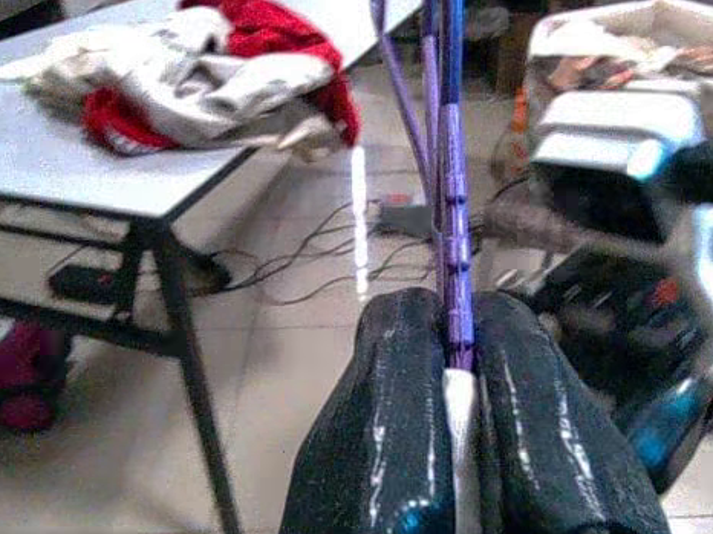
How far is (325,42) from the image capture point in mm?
837

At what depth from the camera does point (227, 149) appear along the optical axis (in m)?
0.722

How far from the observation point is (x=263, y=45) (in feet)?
2.634

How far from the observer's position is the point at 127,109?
72.0cm

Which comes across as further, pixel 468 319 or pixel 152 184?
pixel 152 184

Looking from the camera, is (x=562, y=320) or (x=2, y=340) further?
(x=2, y=340)

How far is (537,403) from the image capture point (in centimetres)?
6.6

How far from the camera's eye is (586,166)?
171mm

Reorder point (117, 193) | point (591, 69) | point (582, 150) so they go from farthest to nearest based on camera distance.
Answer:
point (591, 69) > point (117, 193) > point (582, 150)

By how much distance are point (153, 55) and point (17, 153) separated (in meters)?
0.192

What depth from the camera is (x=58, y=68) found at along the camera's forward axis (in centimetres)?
77.5

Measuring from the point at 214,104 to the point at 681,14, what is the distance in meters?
0.841

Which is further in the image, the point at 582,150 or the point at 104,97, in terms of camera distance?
the point at 104,97

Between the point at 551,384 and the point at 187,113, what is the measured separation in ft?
2.234

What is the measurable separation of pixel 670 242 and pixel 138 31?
74.0 cm

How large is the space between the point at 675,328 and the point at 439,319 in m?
0.153

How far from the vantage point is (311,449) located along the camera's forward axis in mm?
68

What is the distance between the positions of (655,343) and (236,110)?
59.2 centimetres

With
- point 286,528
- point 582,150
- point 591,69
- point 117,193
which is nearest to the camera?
point 286,528

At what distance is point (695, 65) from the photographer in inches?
35.51

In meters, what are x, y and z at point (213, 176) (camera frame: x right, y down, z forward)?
(-0.153, -0.097, 0.673)

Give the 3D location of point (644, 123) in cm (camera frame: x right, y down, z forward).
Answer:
(7.8, -3.9, 16.4)

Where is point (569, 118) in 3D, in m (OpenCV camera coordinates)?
(0.063, -0.044, 0.179)
